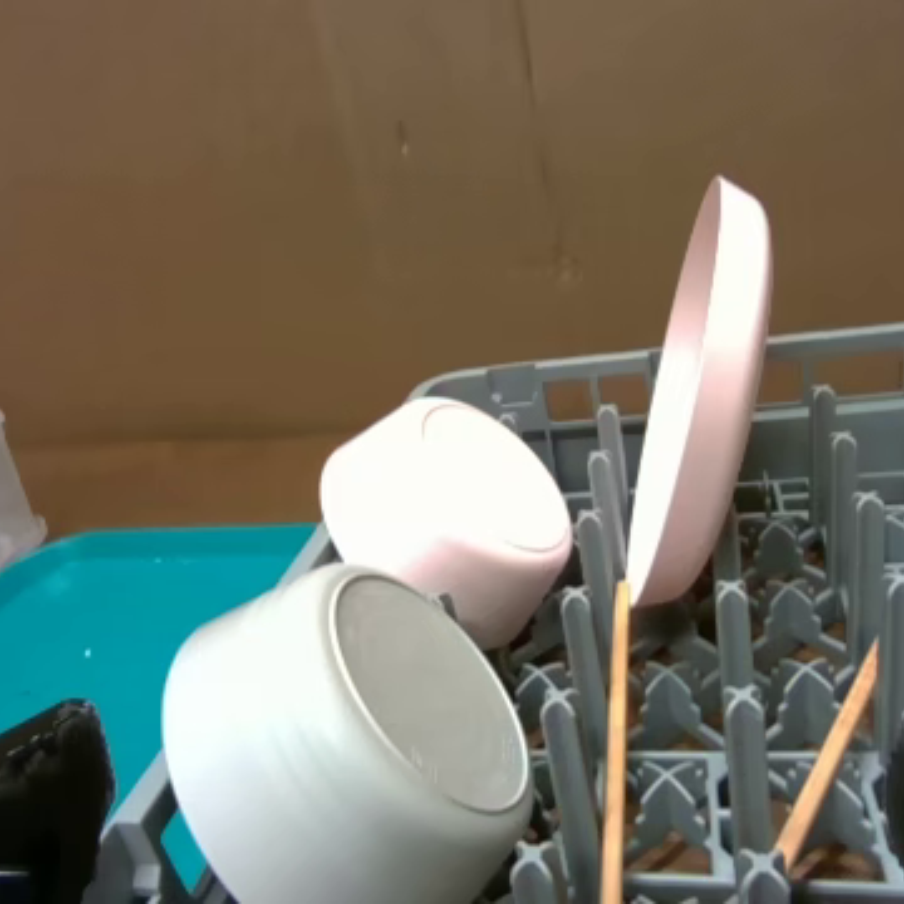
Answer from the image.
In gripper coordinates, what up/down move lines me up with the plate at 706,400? 27 millimeters down
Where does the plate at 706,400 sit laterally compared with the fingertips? 69 millimeters right
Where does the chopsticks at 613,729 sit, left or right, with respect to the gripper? right
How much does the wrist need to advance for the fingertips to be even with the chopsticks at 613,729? 144 millimeters
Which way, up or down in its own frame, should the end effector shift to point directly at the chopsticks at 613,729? down
